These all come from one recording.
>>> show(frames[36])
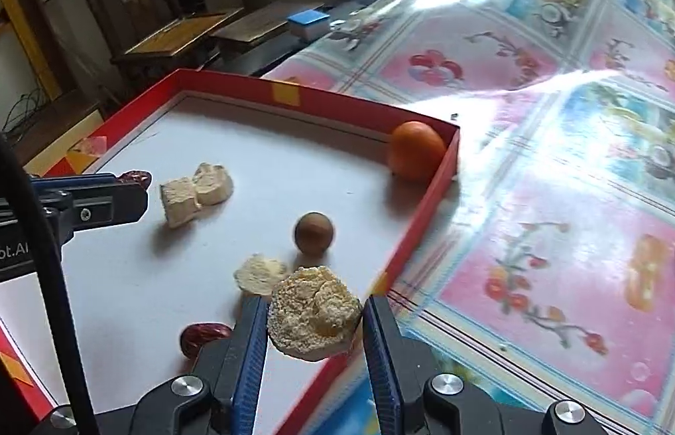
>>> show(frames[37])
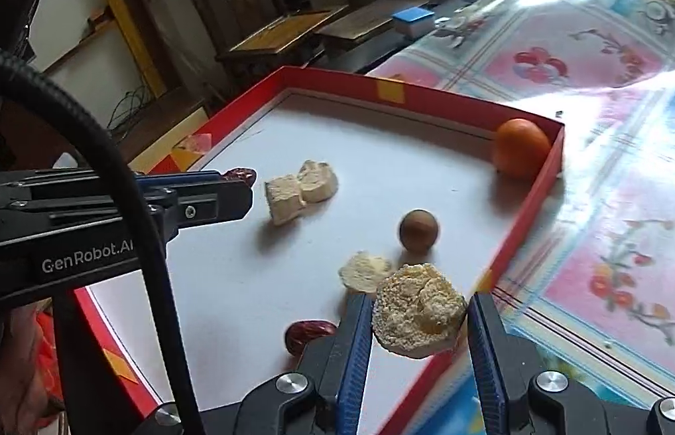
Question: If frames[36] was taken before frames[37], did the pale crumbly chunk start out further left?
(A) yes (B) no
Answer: A

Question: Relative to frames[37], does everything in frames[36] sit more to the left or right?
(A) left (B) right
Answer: A

